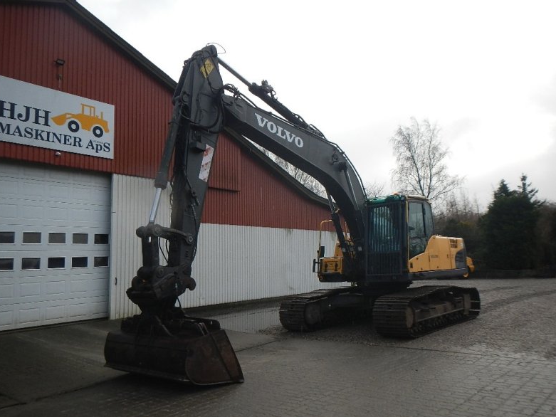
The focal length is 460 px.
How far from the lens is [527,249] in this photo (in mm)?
27790

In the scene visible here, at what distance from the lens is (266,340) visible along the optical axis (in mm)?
9839

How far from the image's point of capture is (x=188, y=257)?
22.2ft

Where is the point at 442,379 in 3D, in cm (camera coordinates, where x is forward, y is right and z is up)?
(631, 226, -235)

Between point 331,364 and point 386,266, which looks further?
point 386,266

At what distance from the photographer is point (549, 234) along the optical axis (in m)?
32.0

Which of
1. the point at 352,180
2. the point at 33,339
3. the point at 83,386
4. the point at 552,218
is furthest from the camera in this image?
the point at 552,218

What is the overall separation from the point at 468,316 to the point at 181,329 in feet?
28.0

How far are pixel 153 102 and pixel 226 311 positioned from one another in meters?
6.61

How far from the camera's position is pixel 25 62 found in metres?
10.3

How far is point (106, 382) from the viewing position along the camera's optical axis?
6678 millimetres

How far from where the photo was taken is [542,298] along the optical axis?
15.3 metres

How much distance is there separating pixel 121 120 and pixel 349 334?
7984 mm

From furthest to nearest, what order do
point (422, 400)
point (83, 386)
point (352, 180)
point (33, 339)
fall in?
point (352, 180) > point (33, 339) > point (83, 386) > point (422, 400)

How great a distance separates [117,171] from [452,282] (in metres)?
18.8

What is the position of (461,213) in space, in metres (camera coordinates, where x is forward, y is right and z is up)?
(68.46, 27.35, -0.68)

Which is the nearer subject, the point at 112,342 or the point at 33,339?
the point at 112,342

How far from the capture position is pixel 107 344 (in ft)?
22.3

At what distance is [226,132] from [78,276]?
6.71 m

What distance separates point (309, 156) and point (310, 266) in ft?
33.9

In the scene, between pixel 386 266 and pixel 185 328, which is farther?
pixel 386 266

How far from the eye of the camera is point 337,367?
7236 millimetres

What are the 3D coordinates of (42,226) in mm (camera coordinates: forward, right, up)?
(10588, -5455, -419)
